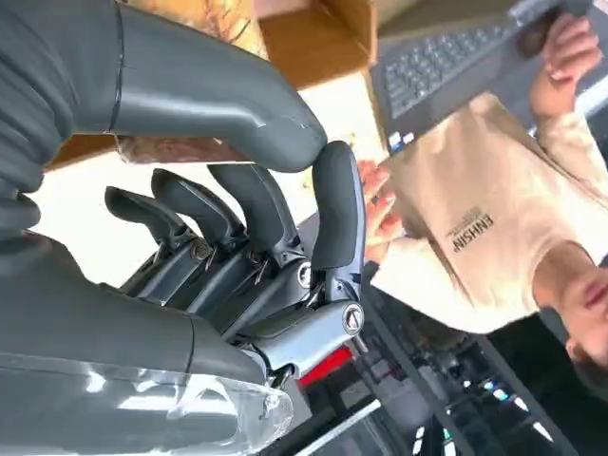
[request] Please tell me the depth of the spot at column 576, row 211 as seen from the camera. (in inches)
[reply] 27.4 in
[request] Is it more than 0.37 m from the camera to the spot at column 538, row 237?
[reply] yes
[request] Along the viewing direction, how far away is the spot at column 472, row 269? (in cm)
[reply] 74.0 cm
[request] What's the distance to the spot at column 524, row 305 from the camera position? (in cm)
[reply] 70.7 cm
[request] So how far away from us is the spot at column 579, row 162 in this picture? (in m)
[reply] 0.703 m
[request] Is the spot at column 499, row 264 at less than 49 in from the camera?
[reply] yes
